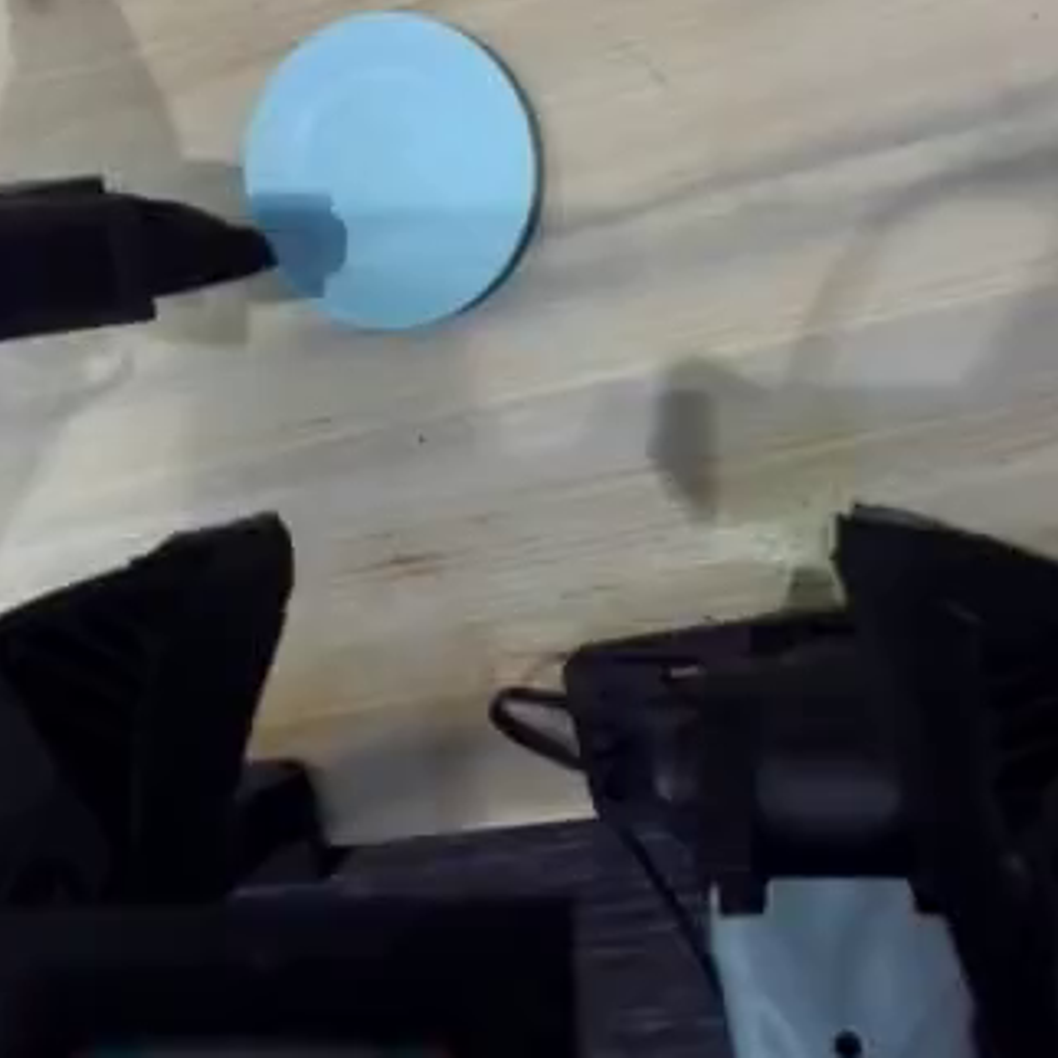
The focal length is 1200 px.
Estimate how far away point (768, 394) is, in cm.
42.8
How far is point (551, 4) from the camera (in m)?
0.427
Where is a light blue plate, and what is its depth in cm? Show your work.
Location: (391, 162)
Edges: (393, 14), (393, 329)
Apparent span = 329 - 14 = 315 px
Real span ≈ 11.4 cm
Depth = focal length * real span / apparent span = 1200 * 11.4 / 315 = 43.4 cm
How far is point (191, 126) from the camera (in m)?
0.467
